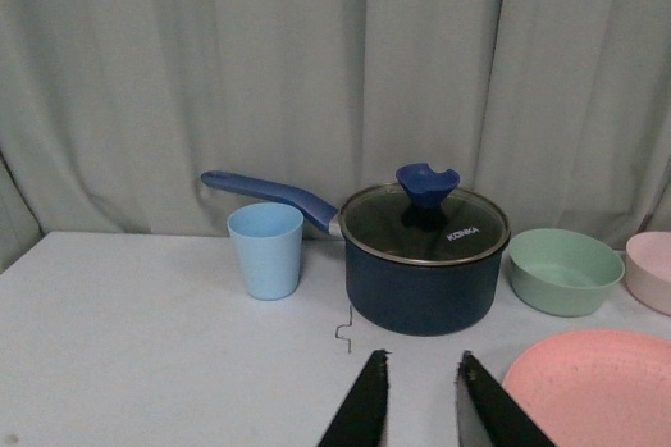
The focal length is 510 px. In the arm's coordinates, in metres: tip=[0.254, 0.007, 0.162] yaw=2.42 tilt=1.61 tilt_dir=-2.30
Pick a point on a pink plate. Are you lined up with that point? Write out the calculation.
Pink plate: pixel (649, 425)
Where the gripper would land if it went straight down: below the image
Gap right in the image ≈ 0.226 m
Gap up in the image ≈ 0.207 m
Image right, in the arm's axes = (cos(yaw), sin(yaw)) = (cos(2.42), sin(2.42)) = (-0.751, 0.661)
Image up, in the arm's axes = (-sin(yaw), cos(yaw)) = (-0.661, -0.751)
Move = gap right × image right + gap up × image up = 0.226 × (-0.751, 0.661) + 0.207 × (-0.661, -0.751) = (-0.307, -0.006) m
Target = tip + move = (0.254, 0.007) + (-0.307, -0.006) = (-0.053, 0.001) m
Length of the move = √((-0.307)² + (-0.006)²) = 0.307 m
Lined up (within 0.02 m)? 0.307 ≥ 0.02, so no
